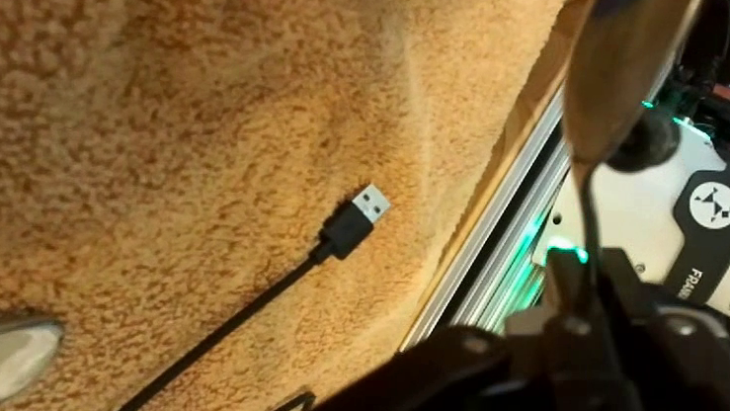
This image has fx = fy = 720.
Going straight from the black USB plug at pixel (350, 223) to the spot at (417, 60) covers 6 cm.
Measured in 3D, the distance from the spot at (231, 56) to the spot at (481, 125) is 20 cm.
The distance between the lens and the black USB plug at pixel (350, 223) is 27 cm.
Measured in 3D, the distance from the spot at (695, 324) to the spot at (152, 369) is 15 cm.
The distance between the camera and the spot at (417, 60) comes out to 26 cm.
